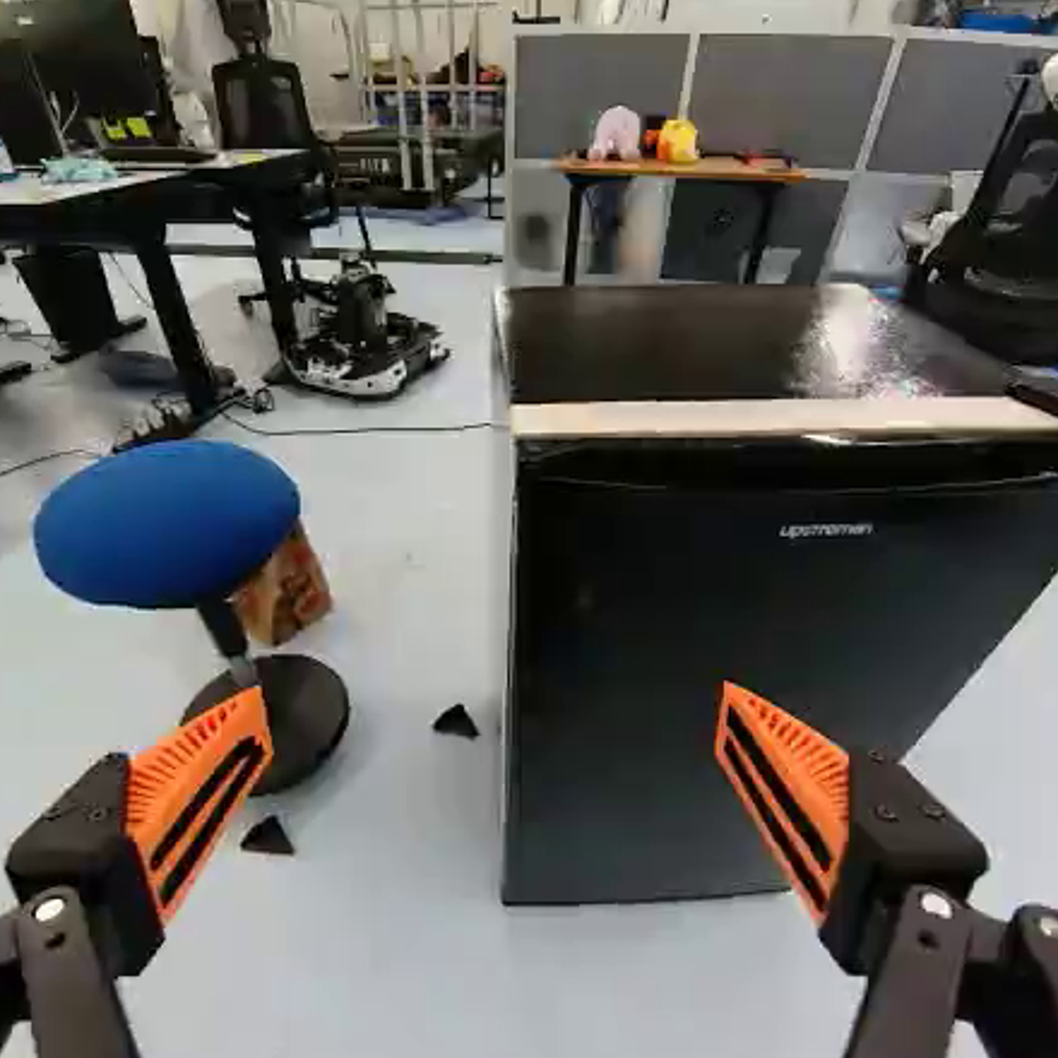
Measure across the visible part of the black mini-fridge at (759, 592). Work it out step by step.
Actual size ≈ 45.3 cm
Endpoints: (511, 596), (1040, 589)
Size in the image = sqrt((1040 - 511)^2 + (596 - 589)^2) = 529 px
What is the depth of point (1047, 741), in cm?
110.1
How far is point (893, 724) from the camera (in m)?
0.607
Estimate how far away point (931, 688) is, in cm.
56.9
